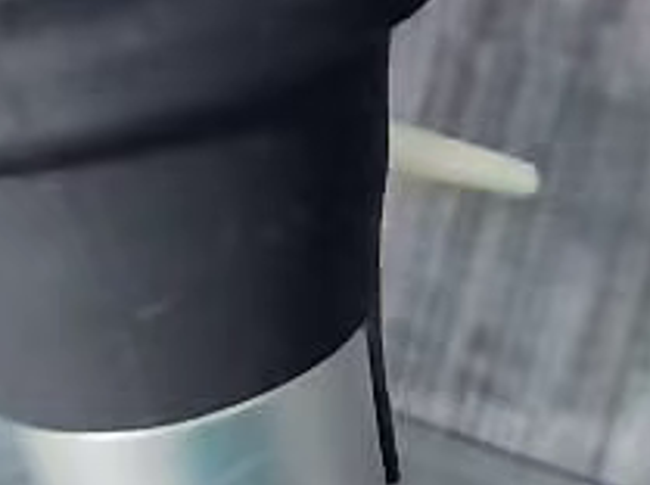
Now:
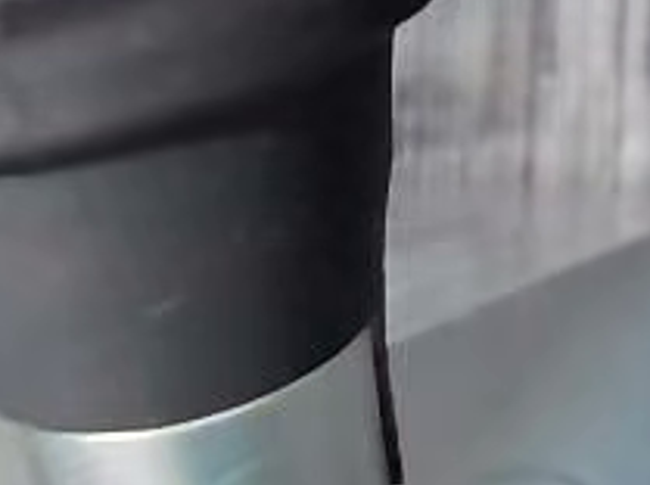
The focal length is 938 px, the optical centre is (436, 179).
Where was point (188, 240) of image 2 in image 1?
on the gripper
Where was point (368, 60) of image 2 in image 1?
on the gripper
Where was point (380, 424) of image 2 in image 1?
on the gripper
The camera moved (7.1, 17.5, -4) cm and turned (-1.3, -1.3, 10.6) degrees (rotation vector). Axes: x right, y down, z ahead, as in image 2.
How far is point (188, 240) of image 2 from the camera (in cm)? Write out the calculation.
In image 1: it moves with the camera, so can't triangulate
Estimated depth ≈ 6.2 cm
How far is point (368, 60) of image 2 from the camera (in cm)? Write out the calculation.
In image 1: it moves with the camera, so can't triangulate
Estimated depth ≈ 6.3 cm
